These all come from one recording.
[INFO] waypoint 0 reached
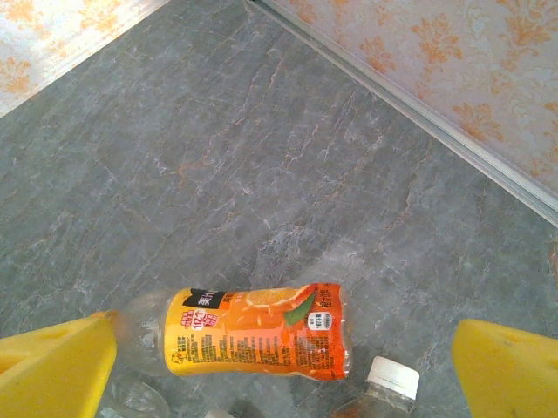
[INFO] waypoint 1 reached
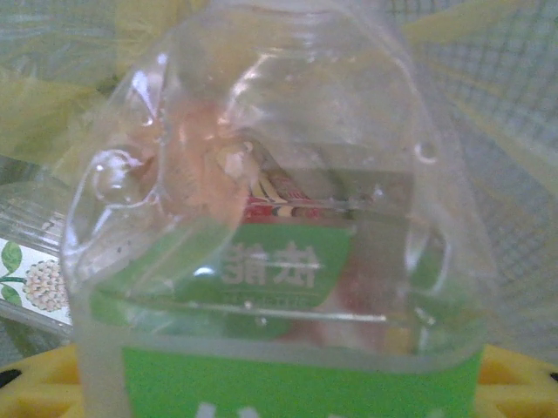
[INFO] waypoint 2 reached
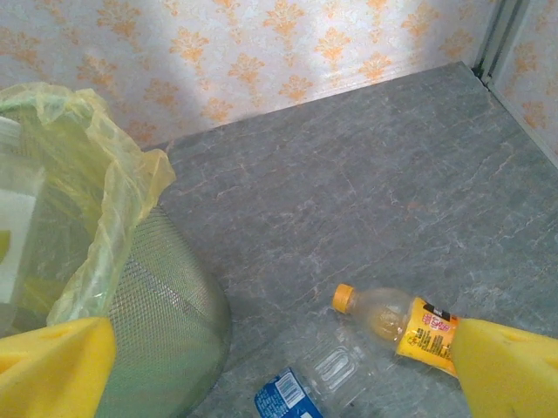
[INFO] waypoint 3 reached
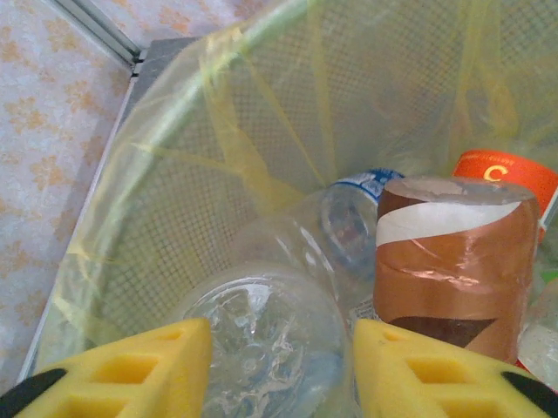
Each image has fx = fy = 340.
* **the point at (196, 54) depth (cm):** 12
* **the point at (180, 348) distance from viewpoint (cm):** 7
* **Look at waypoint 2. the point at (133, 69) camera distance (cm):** 51
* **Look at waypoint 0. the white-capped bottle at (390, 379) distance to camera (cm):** 21
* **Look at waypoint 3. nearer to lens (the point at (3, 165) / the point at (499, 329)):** point at (499, 329)
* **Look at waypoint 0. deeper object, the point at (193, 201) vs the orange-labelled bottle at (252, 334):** point at (193, 201)
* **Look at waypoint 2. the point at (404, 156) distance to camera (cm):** 52
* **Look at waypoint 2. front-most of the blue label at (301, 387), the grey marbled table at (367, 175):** blue label
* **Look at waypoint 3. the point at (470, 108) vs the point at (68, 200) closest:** point at (470, 108)
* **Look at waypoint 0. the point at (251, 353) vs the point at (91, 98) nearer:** point at (251, 353)
